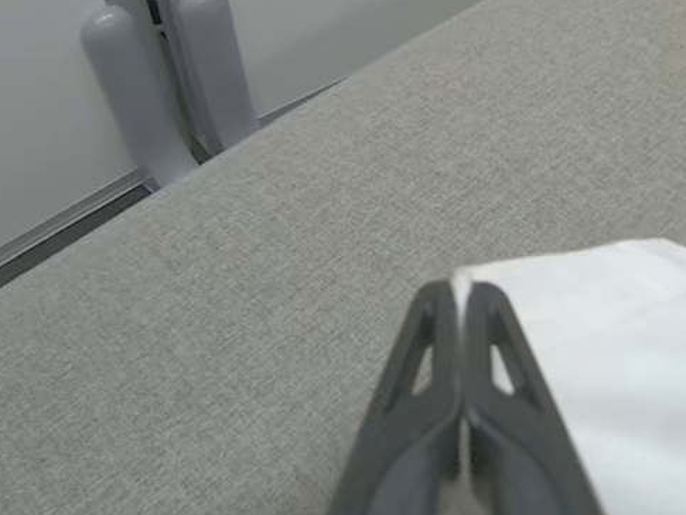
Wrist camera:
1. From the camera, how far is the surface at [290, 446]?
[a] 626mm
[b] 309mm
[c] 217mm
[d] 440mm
c
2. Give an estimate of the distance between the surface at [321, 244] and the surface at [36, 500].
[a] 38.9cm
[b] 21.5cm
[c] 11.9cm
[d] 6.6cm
c
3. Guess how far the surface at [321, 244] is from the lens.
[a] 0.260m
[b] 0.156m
a
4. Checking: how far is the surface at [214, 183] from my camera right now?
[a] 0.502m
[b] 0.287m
b
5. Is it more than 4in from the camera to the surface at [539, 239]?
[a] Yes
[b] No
a
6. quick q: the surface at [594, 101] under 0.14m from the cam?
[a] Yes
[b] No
b
